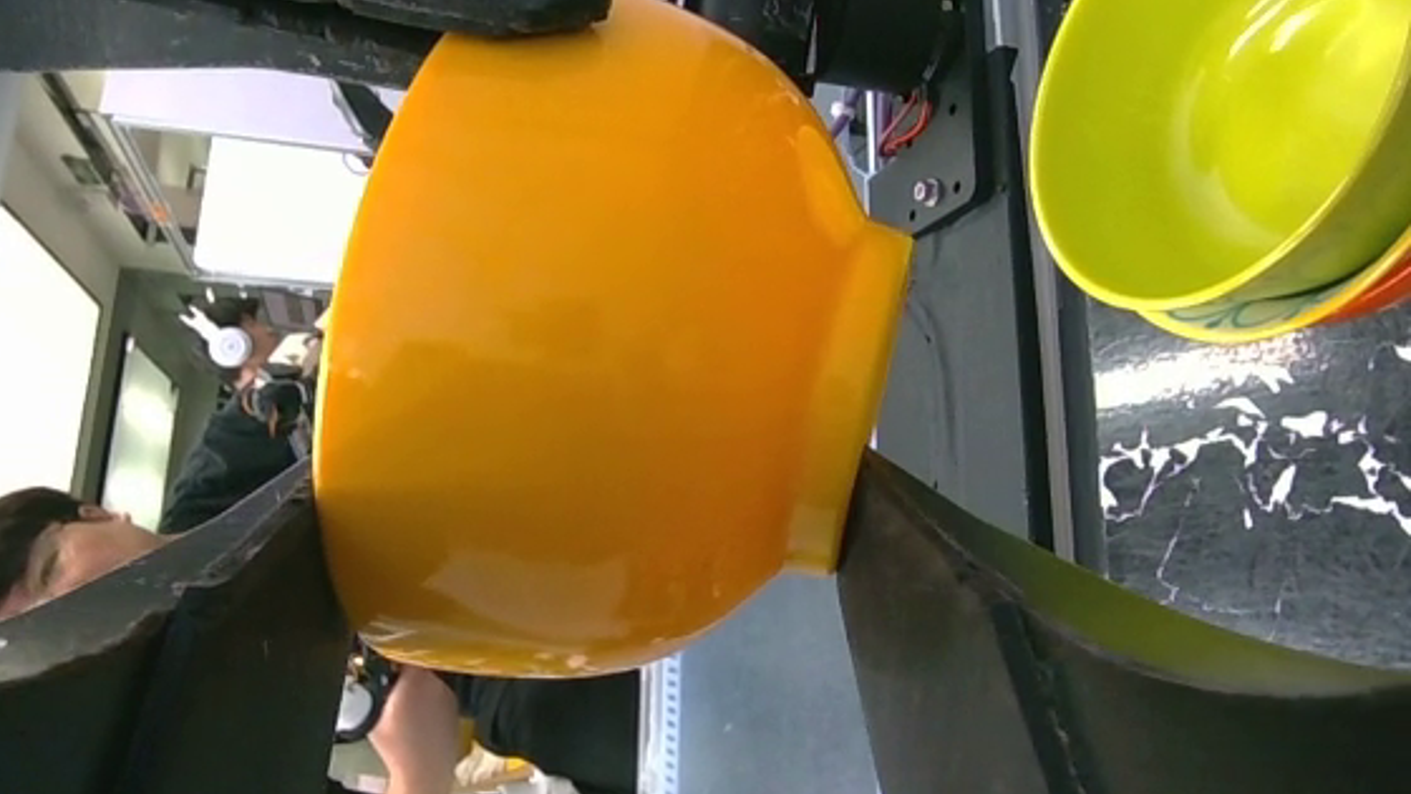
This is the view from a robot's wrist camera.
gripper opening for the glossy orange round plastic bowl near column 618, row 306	6 centimetres
